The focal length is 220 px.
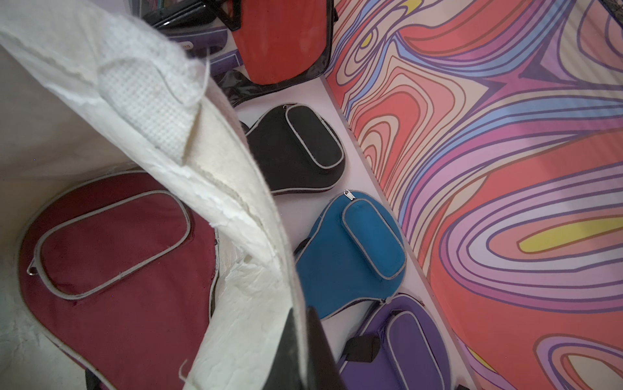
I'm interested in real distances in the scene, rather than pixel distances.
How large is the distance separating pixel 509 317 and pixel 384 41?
56.6 centimetres

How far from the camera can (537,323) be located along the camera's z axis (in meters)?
0.375

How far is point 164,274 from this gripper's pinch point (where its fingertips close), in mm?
258

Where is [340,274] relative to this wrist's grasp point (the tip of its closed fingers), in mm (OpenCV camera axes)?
(67, 78, 282)

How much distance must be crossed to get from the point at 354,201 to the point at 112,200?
0.381m

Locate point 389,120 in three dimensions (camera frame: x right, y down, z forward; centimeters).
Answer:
(20.7, -16.0, 50.7)

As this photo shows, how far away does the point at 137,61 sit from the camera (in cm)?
7.4

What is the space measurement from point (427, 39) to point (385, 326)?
500 millimetres

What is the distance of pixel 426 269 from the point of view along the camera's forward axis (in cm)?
51.5

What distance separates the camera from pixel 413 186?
1.633ft

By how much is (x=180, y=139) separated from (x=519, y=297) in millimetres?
565

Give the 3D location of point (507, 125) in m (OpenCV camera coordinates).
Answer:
(0.335, -0.104, 0.351)

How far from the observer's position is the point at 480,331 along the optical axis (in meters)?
0.449

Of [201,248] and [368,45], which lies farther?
[368,45]

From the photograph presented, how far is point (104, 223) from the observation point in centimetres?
27.1

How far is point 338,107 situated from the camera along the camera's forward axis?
1.995 ft

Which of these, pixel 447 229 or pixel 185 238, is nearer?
pixel 185 238

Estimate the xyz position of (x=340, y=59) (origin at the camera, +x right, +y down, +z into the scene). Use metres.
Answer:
(0.103, -0.332, 0.575)

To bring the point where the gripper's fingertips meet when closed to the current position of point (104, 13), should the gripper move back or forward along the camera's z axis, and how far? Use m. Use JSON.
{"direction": "back", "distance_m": 0.024}

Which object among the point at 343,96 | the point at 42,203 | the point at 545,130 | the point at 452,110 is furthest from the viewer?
the point at 343,96

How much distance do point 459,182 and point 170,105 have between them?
0.496 m

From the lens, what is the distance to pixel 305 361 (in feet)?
0.210

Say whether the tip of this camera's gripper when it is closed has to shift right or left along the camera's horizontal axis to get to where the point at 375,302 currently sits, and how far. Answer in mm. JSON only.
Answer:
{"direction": "right", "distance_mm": 142}

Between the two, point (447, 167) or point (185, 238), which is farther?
point (447, 167)

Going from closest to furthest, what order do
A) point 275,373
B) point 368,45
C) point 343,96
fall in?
point 275,373, point 368,45, point 343,96

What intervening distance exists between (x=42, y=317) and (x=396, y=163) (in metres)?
0.604

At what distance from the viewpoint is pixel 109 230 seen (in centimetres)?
27.0
